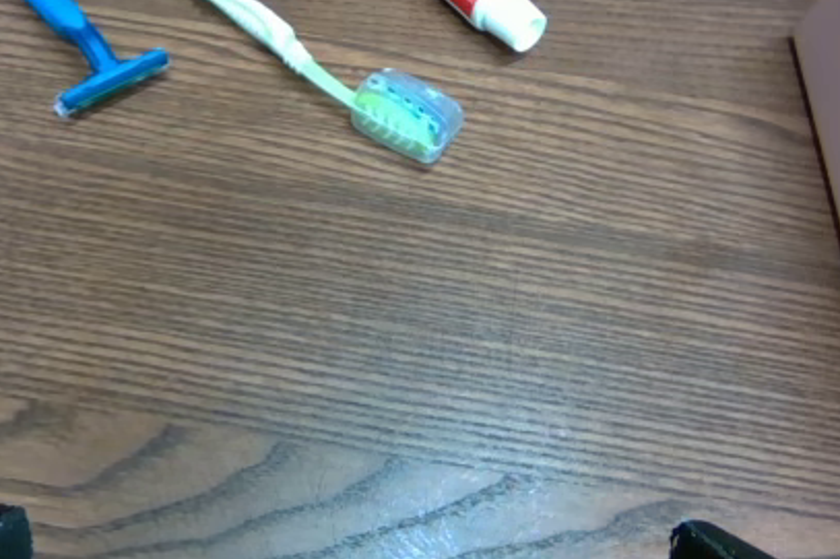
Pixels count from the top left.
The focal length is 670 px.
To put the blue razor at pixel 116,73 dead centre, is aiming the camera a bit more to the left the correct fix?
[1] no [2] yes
2
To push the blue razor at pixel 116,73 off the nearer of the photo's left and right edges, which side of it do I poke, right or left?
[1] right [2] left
1
